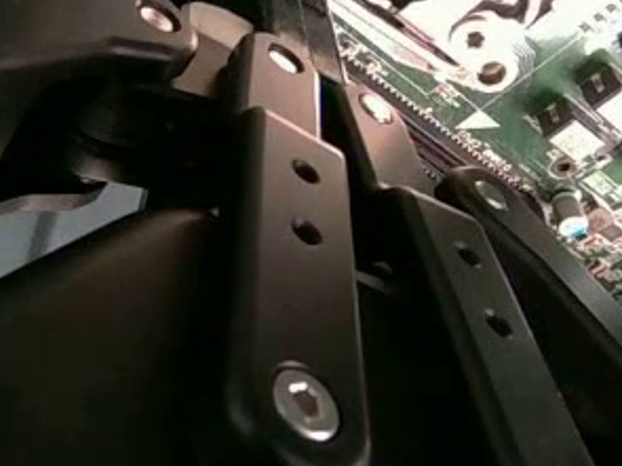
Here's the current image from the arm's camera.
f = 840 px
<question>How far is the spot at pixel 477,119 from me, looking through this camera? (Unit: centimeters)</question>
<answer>About 17.9 centimeters.</answer>
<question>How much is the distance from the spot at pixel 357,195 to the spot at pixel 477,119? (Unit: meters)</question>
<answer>About 0.069 meters.</answer>
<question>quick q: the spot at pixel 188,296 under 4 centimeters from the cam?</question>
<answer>No.</answer>
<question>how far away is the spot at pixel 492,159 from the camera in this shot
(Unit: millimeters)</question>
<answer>About 187 millimeters.</answer>
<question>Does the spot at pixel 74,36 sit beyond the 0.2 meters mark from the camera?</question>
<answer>No.</answer>
